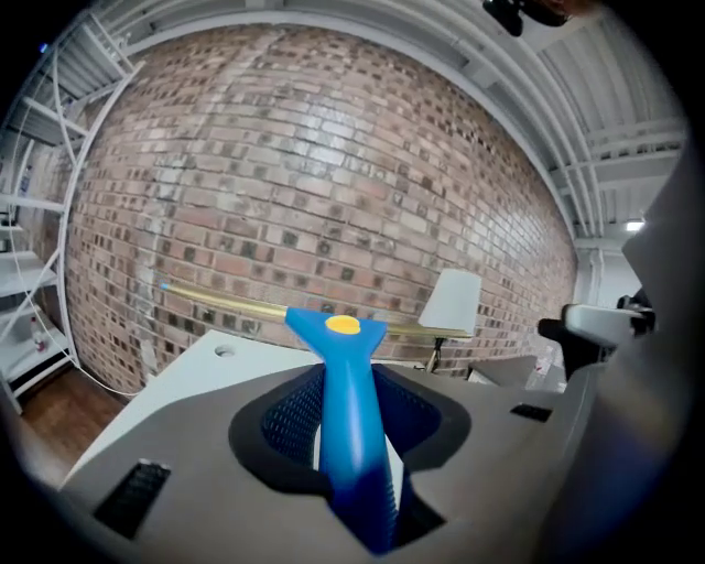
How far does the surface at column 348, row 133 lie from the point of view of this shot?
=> 18.7 in
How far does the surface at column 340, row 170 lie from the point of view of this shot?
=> 19.2 in
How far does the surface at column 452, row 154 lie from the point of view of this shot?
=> 23.0 in
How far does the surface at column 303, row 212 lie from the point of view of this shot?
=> 18.8 in
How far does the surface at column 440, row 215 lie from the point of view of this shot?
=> 23.4 in
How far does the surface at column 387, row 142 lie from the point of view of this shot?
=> 20.1 in
